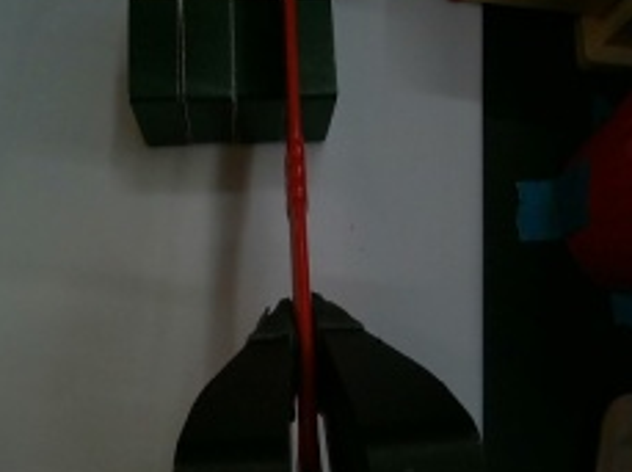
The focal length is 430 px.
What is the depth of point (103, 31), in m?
0.229
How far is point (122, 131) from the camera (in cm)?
22.2
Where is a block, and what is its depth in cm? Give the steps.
Position in the image: (155, 81)
Endpoints: (131, 72), (178, 69)
Size in pixels = sqrt((178 - 131)^2 + (72 - 69)^2) = 47 px
True size ≈ 2.0 cm
Depth = focal length * true size / size in pixels = 430 * 2.0 / 47 = 18.3 cm
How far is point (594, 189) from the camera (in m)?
0.216
